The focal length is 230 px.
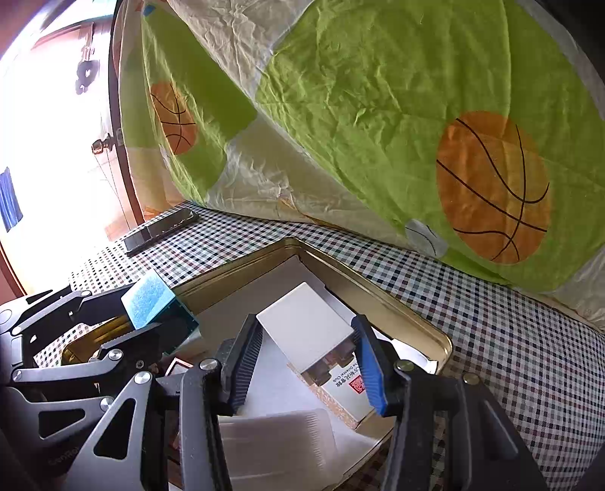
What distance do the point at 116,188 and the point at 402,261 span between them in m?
0.84

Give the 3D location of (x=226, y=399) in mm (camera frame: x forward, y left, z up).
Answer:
(65, 26, -47)

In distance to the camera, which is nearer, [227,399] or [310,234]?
[227,399]

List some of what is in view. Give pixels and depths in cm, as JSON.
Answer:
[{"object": "white box", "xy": [306, 329], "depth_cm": 10.2}, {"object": "gold tin", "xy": [397, 310], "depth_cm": 17.4}]

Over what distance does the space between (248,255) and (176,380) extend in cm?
16.7

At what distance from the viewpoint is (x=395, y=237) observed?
0.973ft

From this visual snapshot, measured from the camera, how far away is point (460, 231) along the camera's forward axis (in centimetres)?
21.5

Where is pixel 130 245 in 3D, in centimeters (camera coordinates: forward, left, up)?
(33.7, 31.8, 2.7)

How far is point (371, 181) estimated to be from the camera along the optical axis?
25.3 centimetres

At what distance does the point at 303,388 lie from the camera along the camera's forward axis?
16.0 cm

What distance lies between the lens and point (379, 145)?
21.5cm

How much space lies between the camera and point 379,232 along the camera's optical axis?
0.31 m

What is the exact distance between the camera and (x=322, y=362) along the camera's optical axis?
0.309ft

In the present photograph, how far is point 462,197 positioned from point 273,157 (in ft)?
0.83

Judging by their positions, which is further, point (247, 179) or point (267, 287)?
point (247, 179)

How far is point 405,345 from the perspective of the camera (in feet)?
0.59

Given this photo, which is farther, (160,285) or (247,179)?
(247,179)

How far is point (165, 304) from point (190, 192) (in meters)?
0.38
